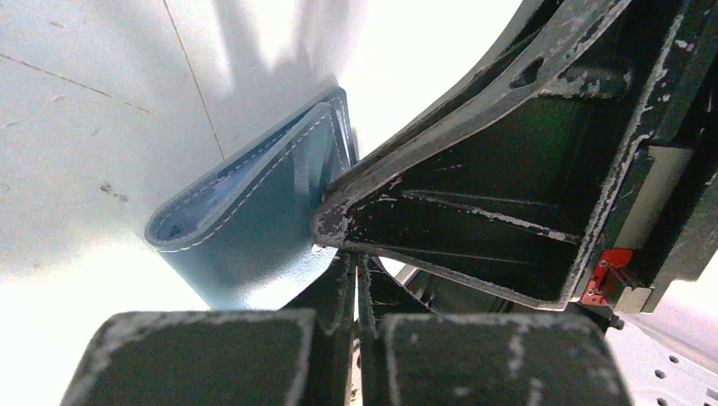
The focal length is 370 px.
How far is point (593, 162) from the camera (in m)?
0.090
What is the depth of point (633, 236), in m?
0.092
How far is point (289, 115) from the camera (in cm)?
12.3
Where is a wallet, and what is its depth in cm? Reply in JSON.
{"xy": [228, 232], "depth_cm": 9.9}
